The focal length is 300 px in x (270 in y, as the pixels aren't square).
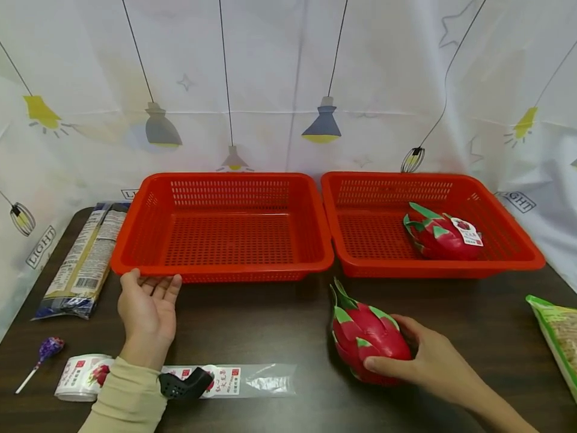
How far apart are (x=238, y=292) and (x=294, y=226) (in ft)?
0.623

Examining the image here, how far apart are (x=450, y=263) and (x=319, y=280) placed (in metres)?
0.223

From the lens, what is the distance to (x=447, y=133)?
589 millimetres

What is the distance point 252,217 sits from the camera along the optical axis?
67.7 centimetres

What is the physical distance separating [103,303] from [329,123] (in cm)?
55.2

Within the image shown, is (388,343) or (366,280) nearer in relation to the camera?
(388,343)

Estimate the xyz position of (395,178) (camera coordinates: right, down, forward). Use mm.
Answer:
(233, -92, 661)

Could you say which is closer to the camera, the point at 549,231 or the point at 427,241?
the point at 427,241

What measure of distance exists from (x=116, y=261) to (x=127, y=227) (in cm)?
7.7

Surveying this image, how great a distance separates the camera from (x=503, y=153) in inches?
24.17

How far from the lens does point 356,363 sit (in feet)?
1.302

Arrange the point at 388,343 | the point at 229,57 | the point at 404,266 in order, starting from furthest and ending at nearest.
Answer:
1. the point at 404,266
2. the point at 229,57
3. the point at 388,343

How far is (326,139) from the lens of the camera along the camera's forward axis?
58.1cm

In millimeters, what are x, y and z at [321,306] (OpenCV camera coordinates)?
(58, 176, 528)

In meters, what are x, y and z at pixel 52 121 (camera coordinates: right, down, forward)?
(-0.417, -0.186, 0.505)

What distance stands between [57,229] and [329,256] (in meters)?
0.566

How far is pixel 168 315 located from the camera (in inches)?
15.95

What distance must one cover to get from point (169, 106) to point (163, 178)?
0.174 meters

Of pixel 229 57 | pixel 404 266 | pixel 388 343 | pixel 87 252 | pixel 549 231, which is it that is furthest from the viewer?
pixel 549 231

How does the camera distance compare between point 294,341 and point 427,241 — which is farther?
point 427,241

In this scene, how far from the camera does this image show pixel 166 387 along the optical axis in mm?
343

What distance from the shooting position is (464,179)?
648 mm

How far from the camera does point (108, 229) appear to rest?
596mm
